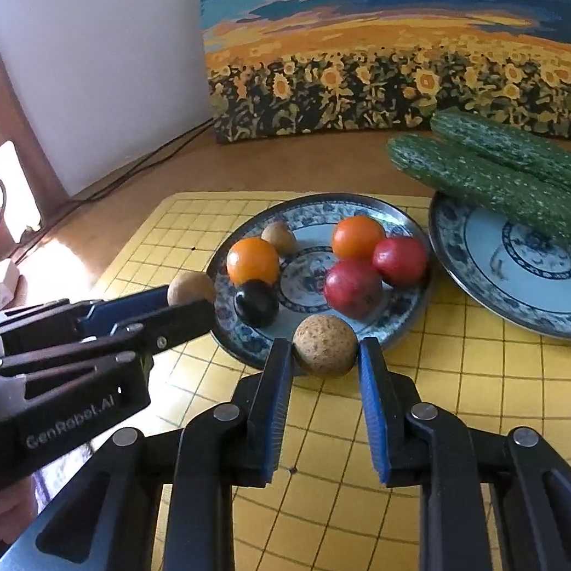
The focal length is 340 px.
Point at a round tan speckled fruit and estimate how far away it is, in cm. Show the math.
Position in the image: (325, 342)
Edges: (293, 346), (357, 346)
Apparent size = 357 - 293 = 64 px
True size ≈ 2.2 cm
Distance = focal length × true size / apparent size = 340 × 2.2 / 64 = 11.7 cm
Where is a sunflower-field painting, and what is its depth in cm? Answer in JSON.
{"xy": [364, 10], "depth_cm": 30.4}
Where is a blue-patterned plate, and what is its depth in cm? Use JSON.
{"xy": [553, 290], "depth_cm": 17.6}
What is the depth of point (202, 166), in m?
0.39
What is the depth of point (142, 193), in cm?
37.5
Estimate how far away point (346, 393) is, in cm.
16.5
